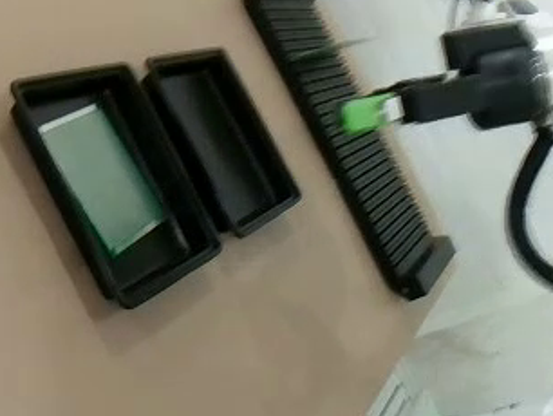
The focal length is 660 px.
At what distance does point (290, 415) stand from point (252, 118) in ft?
0.817

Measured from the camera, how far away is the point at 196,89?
0.533 m

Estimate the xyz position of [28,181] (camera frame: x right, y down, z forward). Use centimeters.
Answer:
(-16.4, -1.9, 41.2)

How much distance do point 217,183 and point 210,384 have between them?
15.5 centimetres

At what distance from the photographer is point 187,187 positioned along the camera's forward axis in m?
0.482

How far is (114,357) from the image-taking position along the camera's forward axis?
16.63 inches

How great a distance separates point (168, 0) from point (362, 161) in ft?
0.833

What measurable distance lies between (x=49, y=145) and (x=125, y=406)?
18.4 cm

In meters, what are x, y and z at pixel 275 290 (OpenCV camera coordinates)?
(-0.001, 0.068, 0.542)

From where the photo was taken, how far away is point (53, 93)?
1.417 ft

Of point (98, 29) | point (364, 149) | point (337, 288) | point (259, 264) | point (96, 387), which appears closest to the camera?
point (96, 387)

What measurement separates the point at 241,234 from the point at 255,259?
0.031m

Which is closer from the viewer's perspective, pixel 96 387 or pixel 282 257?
pixel 96 387

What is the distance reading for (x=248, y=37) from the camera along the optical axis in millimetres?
608

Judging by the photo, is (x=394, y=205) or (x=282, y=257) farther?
(x=394, y=205)

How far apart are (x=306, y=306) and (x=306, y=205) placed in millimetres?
95

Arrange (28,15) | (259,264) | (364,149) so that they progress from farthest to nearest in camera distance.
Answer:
(364,149) > (259,264) > (28,15)

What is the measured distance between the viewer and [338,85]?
27.01 inches

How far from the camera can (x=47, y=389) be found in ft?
1.255

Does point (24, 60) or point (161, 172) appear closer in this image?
point (24, 60)

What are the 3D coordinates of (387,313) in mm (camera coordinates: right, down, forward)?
(111, 105, 641)

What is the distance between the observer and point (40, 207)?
0.415m

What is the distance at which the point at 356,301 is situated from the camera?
61.3cm
